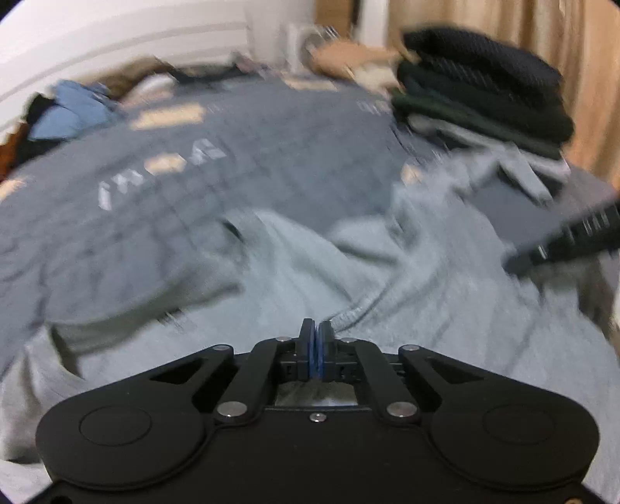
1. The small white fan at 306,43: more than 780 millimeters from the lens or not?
Yes
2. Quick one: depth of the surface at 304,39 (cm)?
Around 141.4 centimeters
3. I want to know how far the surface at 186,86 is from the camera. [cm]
Around 99.2 centimeters
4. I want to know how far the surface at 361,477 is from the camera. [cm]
Around 4.1 centimeters
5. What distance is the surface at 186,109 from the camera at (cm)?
Around 68.8 centimeters
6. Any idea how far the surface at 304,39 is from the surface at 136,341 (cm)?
Around 186.1 centimeters
